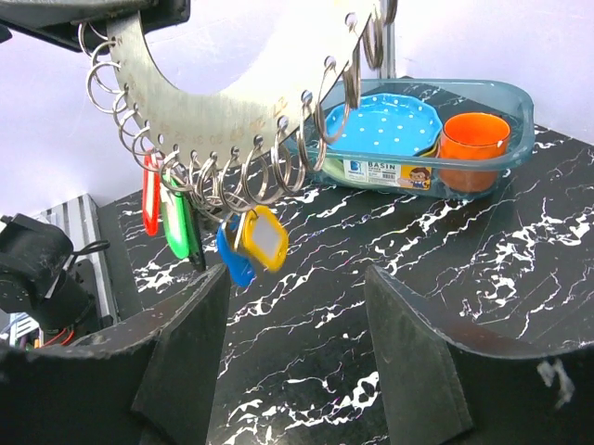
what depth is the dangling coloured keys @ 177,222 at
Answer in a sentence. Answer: The dangling coloured keys @ 177,222 has a depth from the camera of 18.4 cm.
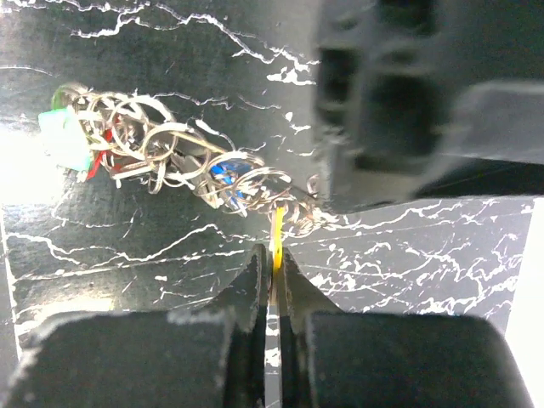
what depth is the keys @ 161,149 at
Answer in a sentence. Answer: The keys @ 161,149 has a depth from the camera of 23.0 cm.
